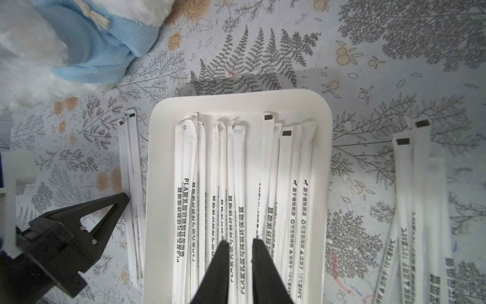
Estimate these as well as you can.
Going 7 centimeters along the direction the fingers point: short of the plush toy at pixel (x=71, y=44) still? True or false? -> True.
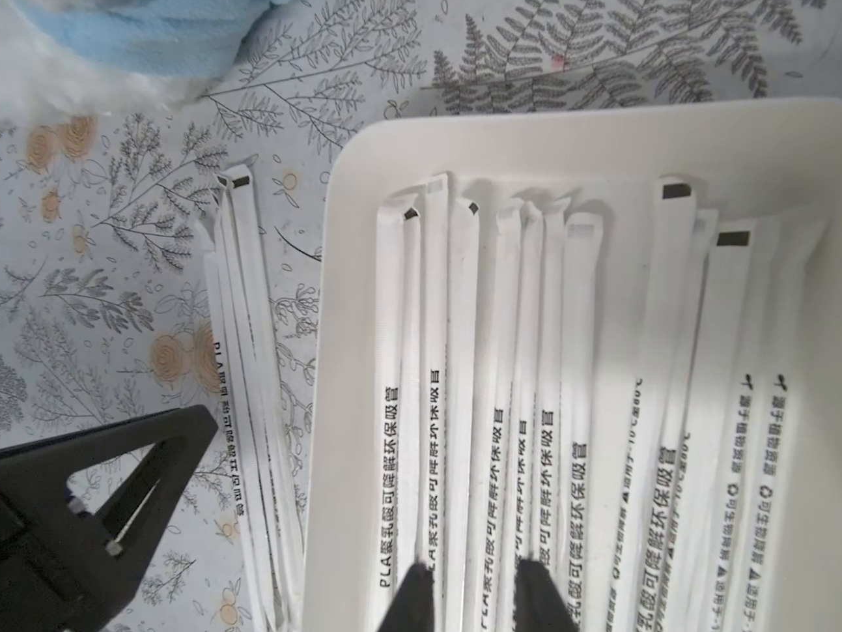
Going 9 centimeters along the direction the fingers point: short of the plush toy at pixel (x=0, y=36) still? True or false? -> True.
